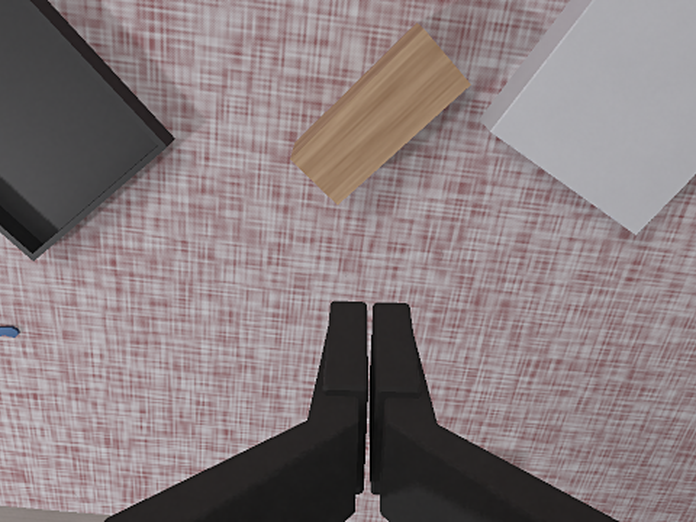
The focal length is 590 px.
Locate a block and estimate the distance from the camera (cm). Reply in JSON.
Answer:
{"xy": [379, 115], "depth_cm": 28.2}

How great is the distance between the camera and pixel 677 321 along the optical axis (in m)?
0.371

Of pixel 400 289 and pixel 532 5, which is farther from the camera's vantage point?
pixel 400 289

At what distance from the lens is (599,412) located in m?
0.404

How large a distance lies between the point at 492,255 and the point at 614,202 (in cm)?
7.3

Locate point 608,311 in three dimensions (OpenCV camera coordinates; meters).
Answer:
(0.161, 0.031, 0.367)

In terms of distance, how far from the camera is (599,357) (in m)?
0.383

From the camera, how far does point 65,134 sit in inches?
12.32

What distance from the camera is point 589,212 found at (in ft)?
1.108

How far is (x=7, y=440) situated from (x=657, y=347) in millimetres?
443

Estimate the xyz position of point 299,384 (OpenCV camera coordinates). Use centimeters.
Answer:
(-3.2, 8.2, 39.3)

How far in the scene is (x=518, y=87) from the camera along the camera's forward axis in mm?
287

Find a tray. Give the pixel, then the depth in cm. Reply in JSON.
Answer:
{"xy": [10, 112], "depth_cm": 30.8}

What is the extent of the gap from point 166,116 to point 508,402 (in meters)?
0.281

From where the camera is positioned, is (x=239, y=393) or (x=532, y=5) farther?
(x=239, y=393)

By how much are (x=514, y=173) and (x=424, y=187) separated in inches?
1.96

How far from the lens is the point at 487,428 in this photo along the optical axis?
16.15 inches

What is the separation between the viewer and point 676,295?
0.362 meters

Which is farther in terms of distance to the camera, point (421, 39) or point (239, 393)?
point (239, 393)

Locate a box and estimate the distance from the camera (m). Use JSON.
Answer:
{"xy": [645, 93], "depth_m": 0.281}
